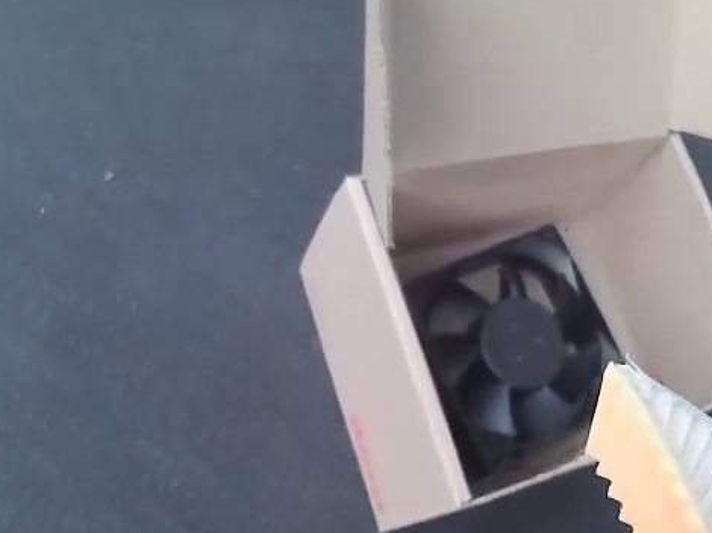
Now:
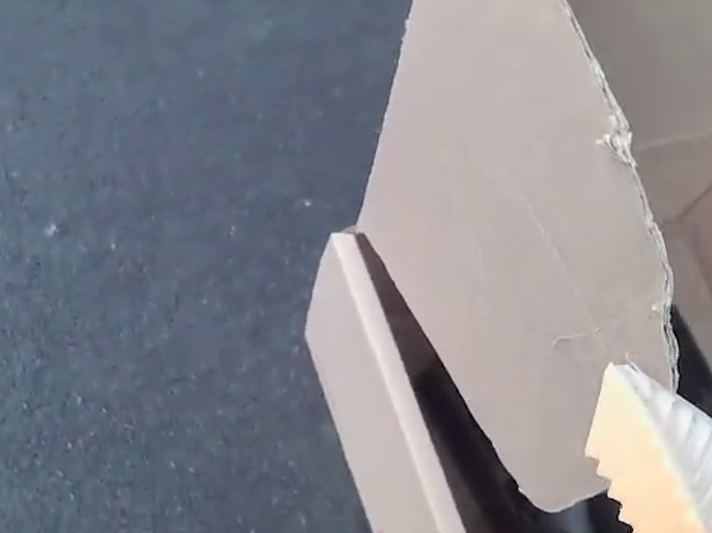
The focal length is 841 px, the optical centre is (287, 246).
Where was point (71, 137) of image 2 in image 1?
[114, 102]
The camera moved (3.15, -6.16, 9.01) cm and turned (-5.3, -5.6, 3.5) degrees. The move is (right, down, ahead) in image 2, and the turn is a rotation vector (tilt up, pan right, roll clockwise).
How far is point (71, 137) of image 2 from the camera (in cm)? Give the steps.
Match in image 1: (114, 102)
Lens distortion: too large to triangulate
Depth by eye ≈ 31.0 cm
